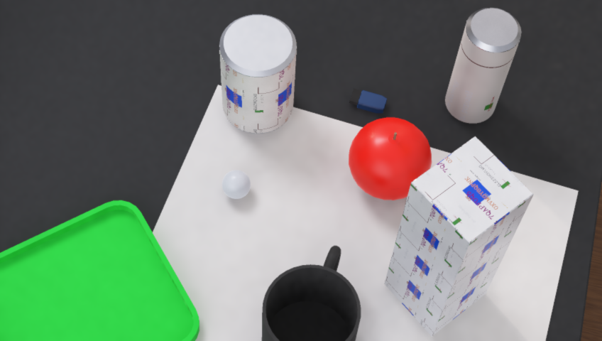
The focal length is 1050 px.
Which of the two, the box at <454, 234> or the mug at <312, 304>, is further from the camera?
mug
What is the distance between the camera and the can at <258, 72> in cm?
98.9
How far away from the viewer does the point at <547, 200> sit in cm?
105.8
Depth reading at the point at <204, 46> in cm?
113.7
